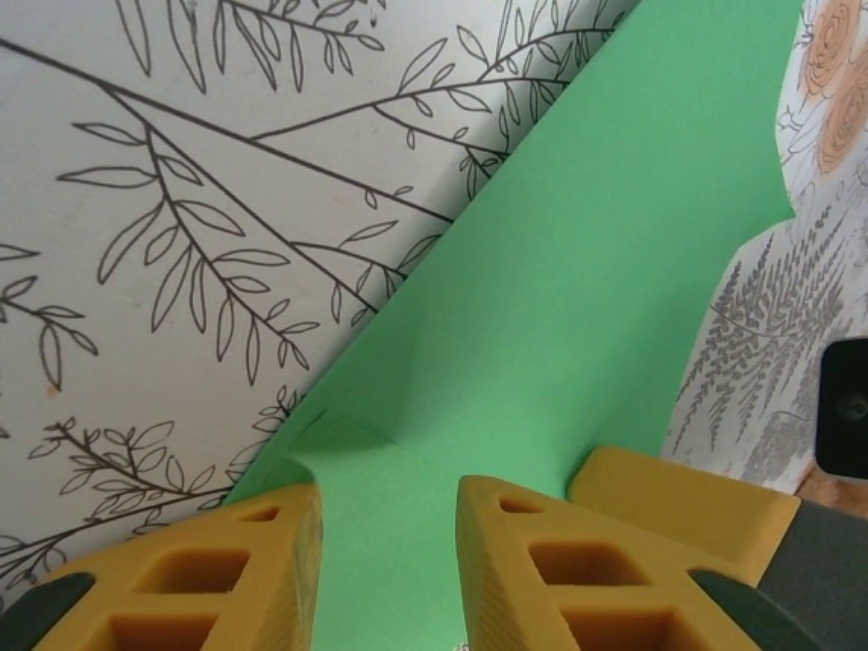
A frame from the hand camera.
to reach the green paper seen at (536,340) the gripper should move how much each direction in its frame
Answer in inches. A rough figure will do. right: 1 inch; up: 1 inch; forward: 1 inch
